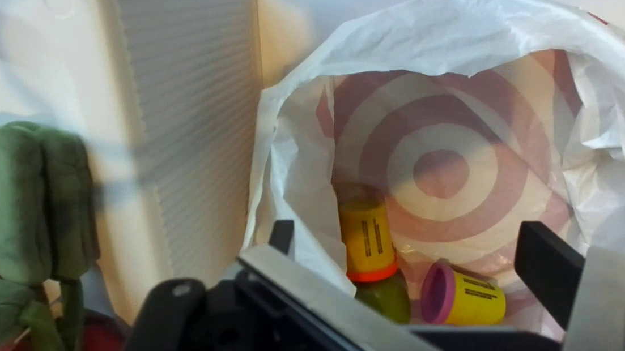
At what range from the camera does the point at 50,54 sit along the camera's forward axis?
0.183m

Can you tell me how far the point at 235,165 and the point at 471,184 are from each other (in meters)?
0.186

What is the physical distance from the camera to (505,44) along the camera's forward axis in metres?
0.243

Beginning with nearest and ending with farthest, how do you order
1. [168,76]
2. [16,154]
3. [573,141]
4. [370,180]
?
1. [16,154]
2. [168,76]
3. [573,141]
4. [370,180]

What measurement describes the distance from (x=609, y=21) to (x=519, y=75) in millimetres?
63

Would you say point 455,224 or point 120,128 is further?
point 455,224

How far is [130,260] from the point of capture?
218 mm

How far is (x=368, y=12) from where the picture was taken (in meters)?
0.306

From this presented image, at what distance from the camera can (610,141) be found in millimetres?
248

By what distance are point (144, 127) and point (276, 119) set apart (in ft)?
0.226

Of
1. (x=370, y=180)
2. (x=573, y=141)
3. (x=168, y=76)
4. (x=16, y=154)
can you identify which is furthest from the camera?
(x=370, y=180)

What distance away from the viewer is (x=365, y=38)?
0.807 feet

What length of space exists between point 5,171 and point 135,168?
0.162 feet

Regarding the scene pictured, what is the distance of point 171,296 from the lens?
0.099 metres

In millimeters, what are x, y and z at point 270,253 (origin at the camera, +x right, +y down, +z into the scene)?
(-11, 21, 115)

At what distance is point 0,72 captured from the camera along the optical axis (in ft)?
0.639

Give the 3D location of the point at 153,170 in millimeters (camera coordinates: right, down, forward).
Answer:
(-79, -3, 210)

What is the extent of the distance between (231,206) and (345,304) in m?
0.219

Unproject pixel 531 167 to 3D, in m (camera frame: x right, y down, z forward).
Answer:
(0.170, -0.006, 0.315)

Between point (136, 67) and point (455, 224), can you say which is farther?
point (455, 224)

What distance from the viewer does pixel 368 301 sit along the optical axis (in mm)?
343

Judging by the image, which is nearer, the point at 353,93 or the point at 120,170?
the point at 120,170

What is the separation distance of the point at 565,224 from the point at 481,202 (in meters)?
0.068
